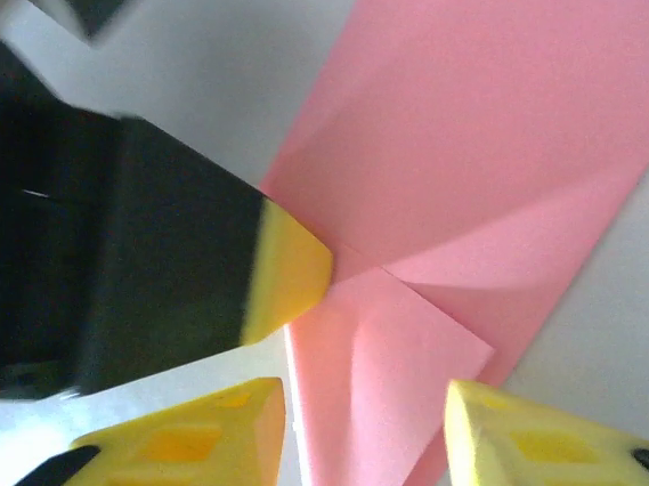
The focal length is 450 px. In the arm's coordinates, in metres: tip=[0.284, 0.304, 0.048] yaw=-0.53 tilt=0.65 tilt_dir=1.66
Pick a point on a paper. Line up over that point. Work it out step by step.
Paper: pixel (374, 389)
Where the gripper would land: (419, 362)
Gap right in the picture ≈ -0.014 m
Gap up in the picture ≈ -0.009 m
Picture right, in the arm's axes = (cos(yaw), sin(yaw)) = (cos(-0.53), sin(-0.53)) = (0.863, -0.506)
Picture up, in the arm's axes = (-sin(yaw), cos(yaw)) = (0.506, 0.863)
Move = gap right · picture right + gap up · picture up = -0.014 · (0.863, -0.506) + (-0.009) · (0.506, 0.863) = (-0.017, -0.001) m
New position = tip + move = (0.284, 0.304) + (-0.017, -0.001) = (0.267, 0.303) m
Length of the move = √((-0.017)² + (-0.001)²) = 0.017 m
Lined up to begin with (within 0.02 m)? 0.017 < 0.02, so yes
